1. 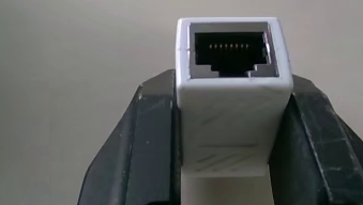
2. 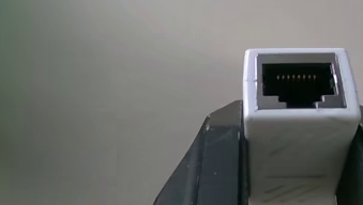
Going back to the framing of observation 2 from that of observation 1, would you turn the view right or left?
left

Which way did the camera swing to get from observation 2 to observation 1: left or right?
right

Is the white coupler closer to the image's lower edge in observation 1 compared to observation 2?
no

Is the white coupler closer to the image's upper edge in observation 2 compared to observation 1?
no

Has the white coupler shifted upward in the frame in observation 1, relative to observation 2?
yes

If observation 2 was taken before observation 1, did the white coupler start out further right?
yes

